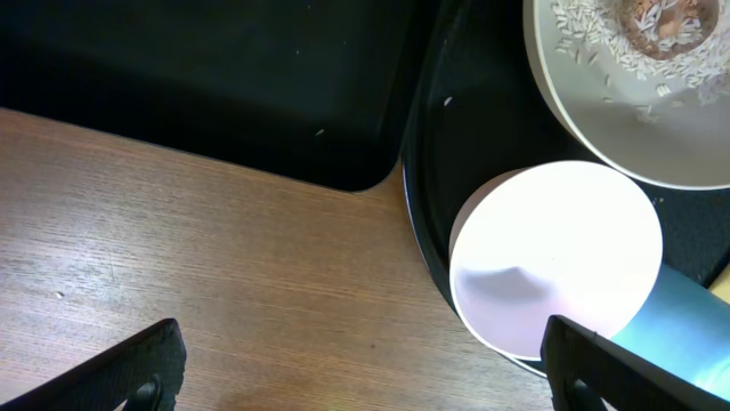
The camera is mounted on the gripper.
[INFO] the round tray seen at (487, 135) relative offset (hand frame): right 77 mm, up 9 mm and forward 161 mm
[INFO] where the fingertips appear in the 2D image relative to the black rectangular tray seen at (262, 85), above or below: below
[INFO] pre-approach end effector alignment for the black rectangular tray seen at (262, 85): left 62 mm and up 40 mm
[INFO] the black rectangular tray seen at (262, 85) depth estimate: 222 mm
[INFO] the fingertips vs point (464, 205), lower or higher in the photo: lower
